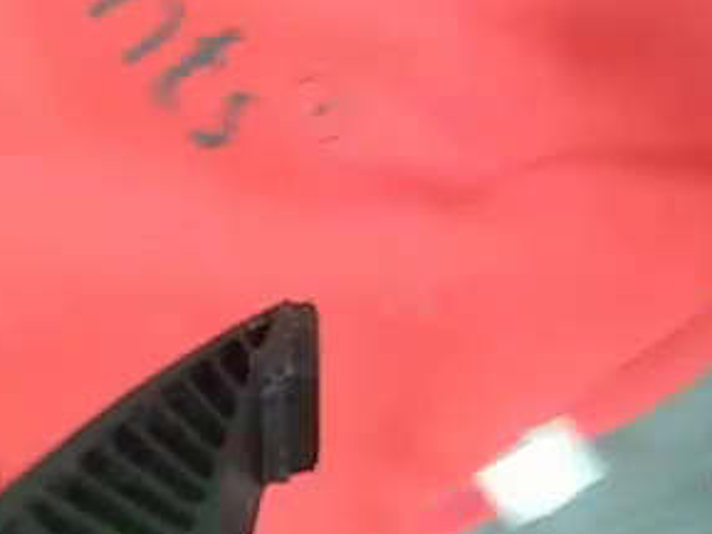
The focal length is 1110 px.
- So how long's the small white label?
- around 0.023 meters
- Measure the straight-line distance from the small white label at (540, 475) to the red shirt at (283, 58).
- About 0.096 meters apart.
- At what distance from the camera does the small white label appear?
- About 0.219 meters.
